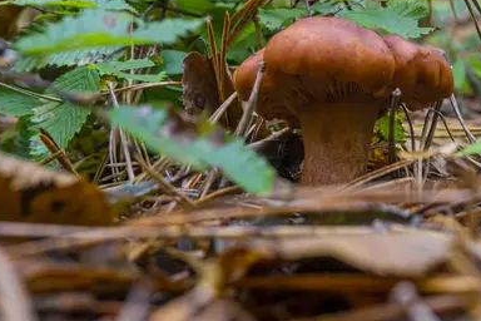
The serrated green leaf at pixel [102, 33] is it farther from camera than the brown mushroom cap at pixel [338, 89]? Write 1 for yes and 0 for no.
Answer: 0
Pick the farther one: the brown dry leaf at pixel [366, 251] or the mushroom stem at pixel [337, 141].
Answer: the mushroom stem
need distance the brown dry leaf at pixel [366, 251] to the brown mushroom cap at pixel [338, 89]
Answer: 8.9 cm
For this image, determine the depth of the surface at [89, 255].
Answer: 16.2 cm
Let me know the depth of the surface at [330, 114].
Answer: 24.4 cm
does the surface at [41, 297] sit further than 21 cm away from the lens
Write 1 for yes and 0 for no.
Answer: 0
